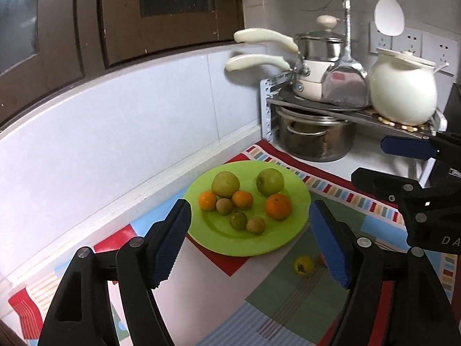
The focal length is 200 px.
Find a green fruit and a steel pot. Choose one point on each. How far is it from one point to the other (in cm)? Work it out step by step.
Green fruit: pixel (269, 181), depth: about 33.7 cm
Steel pot: pixel (318, 129), depth: about 39.1 cm
Gap in the image plane: about 14.2 cm
Depth gap = 39.1 - 33.7 = 5.4 cm
Straight-line distance = sqrt(gap in the image plane^2 + depth gap^2) = sqrt(14.2^2 + 5.4^2) = 15.2 cm
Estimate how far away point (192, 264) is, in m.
0.250
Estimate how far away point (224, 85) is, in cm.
40.3
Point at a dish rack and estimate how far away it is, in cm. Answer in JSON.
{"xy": [271, 86], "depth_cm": 45.7}
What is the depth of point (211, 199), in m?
0.327
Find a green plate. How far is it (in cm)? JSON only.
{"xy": [211, 229], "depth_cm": 29.3}
